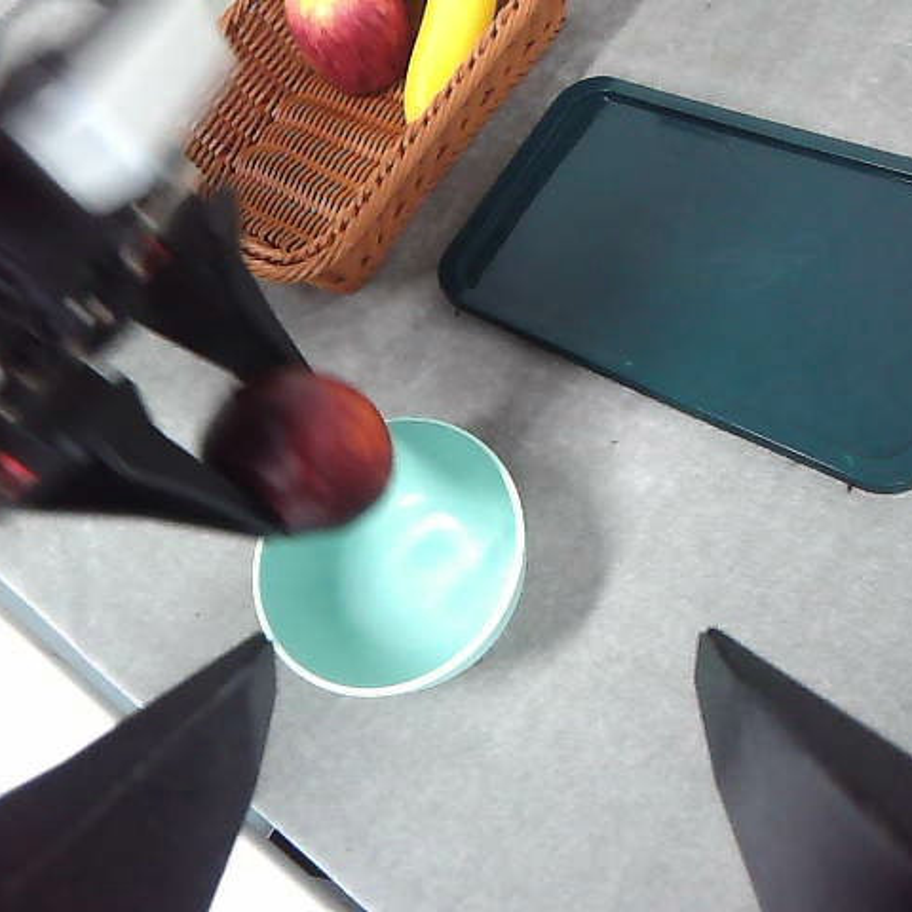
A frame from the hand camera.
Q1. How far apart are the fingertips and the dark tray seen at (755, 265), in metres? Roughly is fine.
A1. The gap between the jaw tips and the dark tray seen at (755, 265) is about 0.34 m.

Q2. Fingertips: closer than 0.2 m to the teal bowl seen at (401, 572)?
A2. no

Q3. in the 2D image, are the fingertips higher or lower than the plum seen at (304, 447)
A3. In the 2D image, the fingertips appear lower than the plum seen at (304, 447).

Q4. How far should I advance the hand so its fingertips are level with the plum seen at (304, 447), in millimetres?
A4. Looking down the gripper's axis, the fingertips are behind the plum seen at (304, 447) by 141 mm.

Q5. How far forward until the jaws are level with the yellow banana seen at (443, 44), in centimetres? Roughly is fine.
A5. The yellow banana seen at (443, 44) lies ahead of the gripper tips, along the gripper axis, by 42 cm.

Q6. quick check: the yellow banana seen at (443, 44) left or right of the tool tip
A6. Relative to my fingers, the yellow banana seen at (443, 44) is on my left.

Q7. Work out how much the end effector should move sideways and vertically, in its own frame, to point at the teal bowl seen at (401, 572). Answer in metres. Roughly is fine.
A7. In the end effector's frame, pointing the fingers straight at the teal bowl seen at (401, 572) calls for a shift of 0.04 m left and 0.13 m down.

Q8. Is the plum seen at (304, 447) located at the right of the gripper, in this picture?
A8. no

